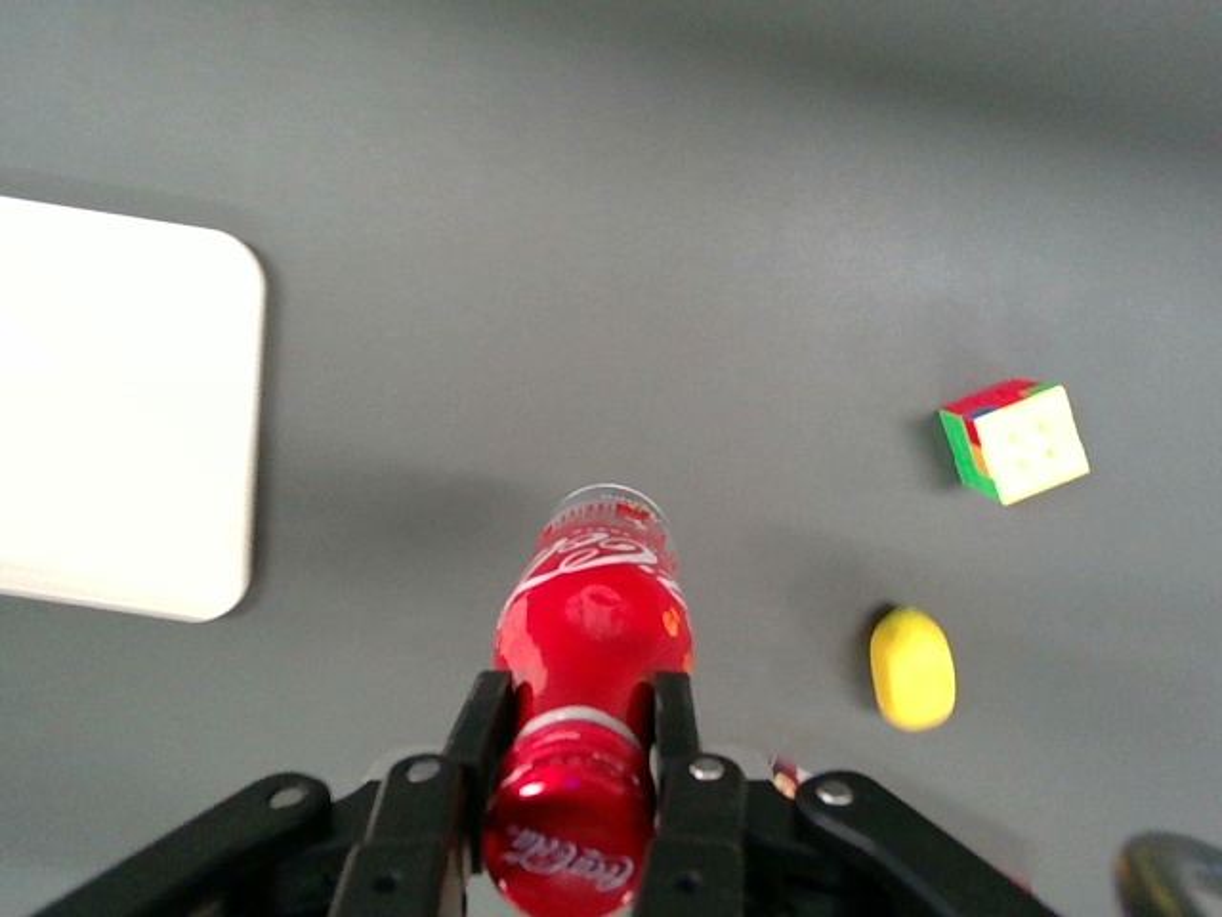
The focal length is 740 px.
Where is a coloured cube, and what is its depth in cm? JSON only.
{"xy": [1012, 434], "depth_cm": 41.7}
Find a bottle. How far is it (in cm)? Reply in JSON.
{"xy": [592, 625], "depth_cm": 15.9}
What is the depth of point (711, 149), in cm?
44.7
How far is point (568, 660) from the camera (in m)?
0.150
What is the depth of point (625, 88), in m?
0.439
